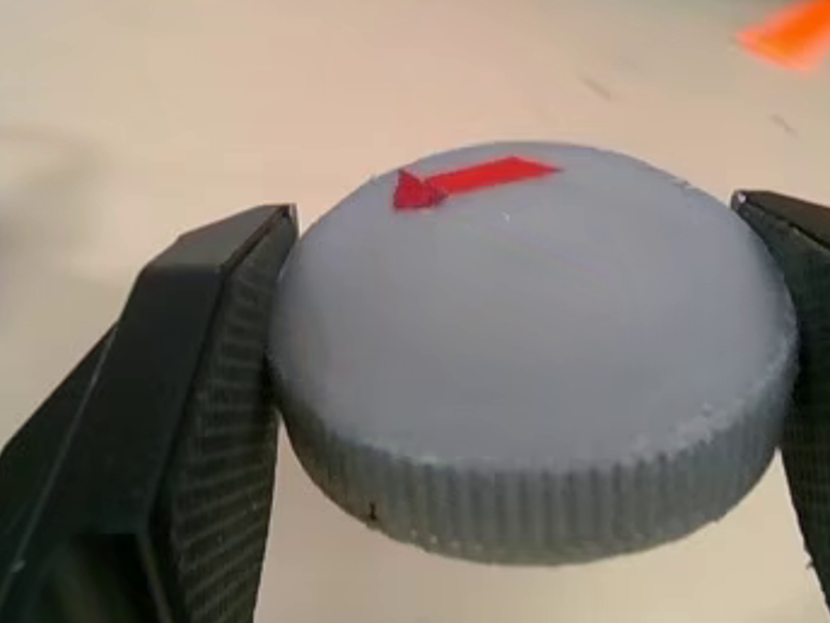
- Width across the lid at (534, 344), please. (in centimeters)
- 4.6 cm
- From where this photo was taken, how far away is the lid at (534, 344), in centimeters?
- 8.0 cm
